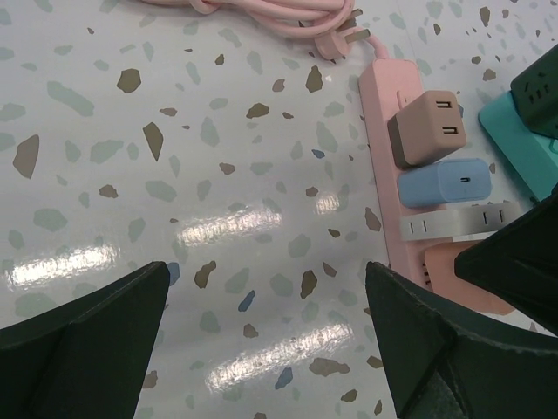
- To drag the dark green plug toward the centre of the photo, which way should it be pulled, right or left?
= left
- Taking image rows numbered from the top, is the row of the dark green plug minus the row of the blue charger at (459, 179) negative or positive?
= negative
- If the camera pans right, will the blue charger drift toward the middle of the frame?
= yes
- If the picture were mirrored horizontally, on which side of the dark green plug would the pink power strip show up, left or right?
= right
- Compared with the blue charger, does the dark green plug have more room between it and the photo's bottom edge?
= yes
